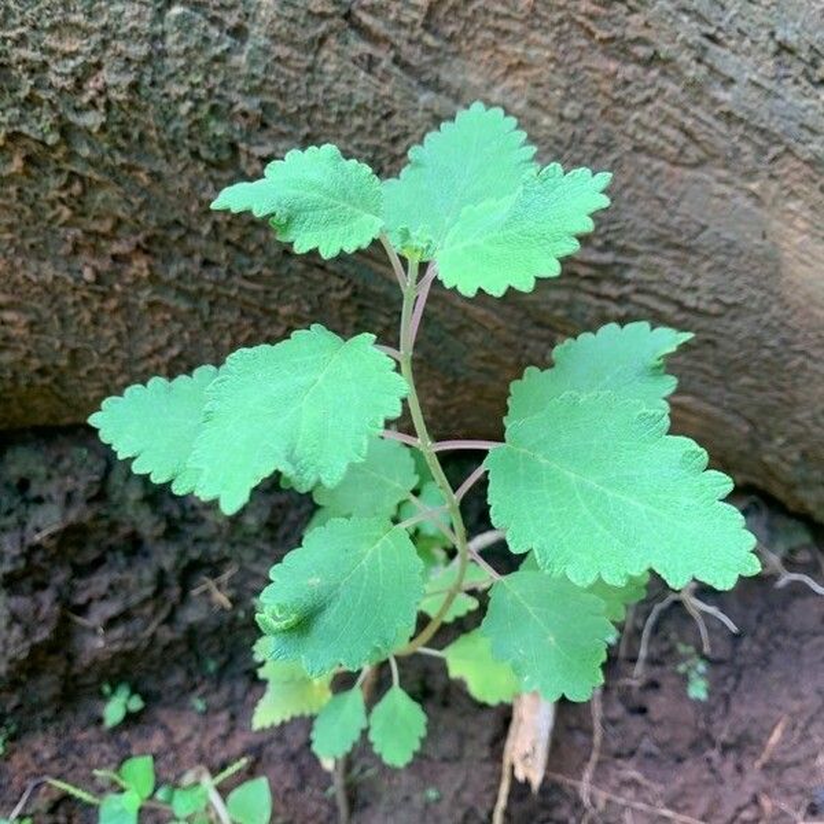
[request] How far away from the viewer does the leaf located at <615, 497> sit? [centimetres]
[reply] 51.2 cm from the camera.
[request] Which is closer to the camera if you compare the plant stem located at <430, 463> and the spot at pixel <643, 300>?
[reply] That's the plant stem located at <430, 463>.
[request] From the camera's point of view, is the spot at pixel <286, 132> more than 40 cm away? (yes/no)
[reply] yes
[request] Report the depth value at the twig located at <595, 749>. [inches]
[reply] I'd say 30.0 in.
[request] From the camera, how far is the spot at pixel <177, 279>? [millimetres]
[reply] Depth: 687 mm.
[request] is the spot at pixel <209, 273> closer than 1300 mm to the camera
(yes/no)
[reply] yes
